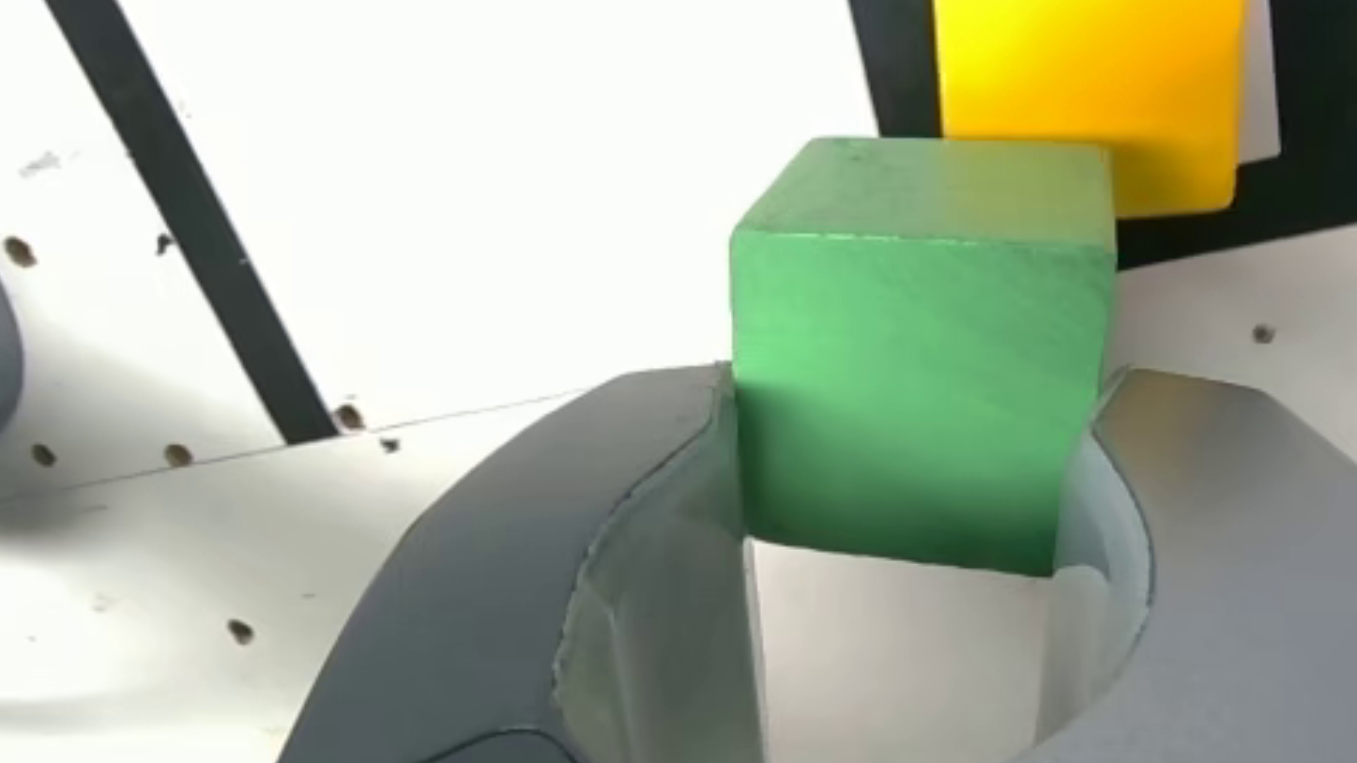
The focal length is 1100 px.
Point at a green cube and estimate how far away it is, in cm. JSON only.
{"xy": [916, 350], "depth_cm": 10.7}
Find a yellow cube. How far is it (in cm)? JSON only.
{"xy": [1096, 43], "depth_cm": 14.7}
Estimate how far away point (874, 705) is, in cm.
32.2
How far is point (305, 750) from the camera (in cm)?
7.6
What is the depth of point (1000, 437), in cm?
10.8
